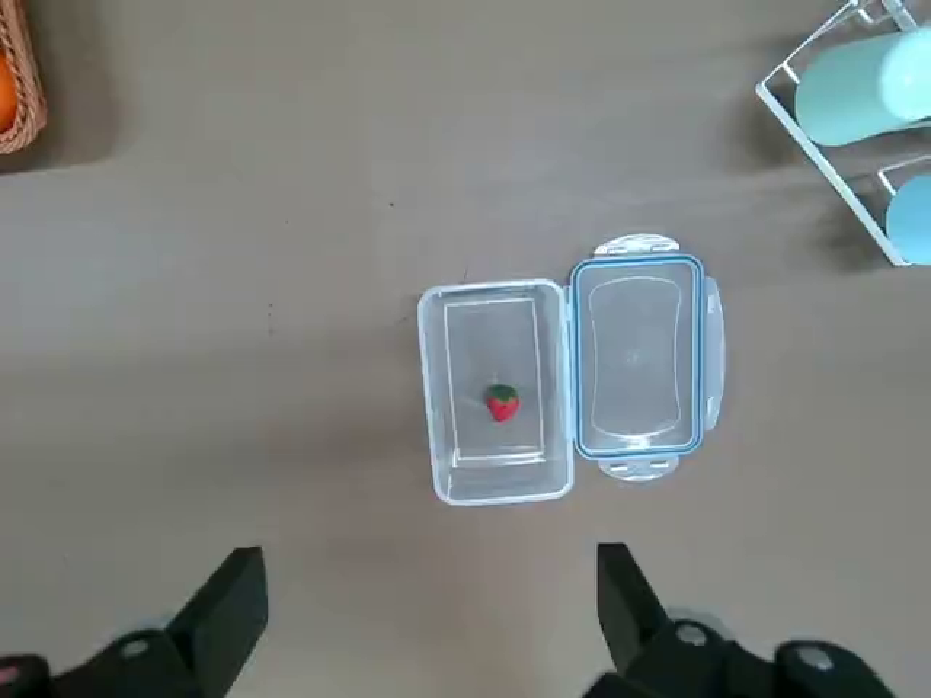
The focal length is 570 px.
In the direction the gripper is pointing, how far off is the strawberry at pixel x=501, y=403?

389 mm

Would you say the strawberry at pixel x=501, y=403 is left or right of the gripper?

right

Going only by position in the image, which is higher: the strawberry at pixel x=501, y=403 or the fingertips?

the strawberry at pixel x=501, y=403

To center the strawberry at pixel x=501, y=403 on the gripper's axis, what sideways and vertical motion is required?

right 40 mm / down 41 mm

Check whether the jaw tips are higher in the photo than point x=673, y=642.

yes

